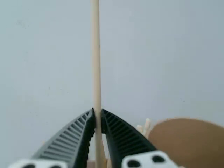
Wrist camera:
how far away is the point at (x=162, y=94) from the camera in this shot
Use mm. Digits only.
357
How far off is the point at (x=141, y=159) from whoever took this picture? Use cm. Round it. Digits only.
7
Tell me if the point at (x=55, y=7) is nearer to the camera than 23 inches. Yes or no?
yes
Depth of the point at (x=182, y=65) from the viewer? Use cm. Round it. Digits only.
35
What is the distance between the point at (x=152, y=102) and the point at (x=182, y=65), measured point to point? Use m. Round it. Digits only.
0.10
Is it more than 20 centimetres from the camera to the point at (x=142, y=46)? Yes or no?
yes
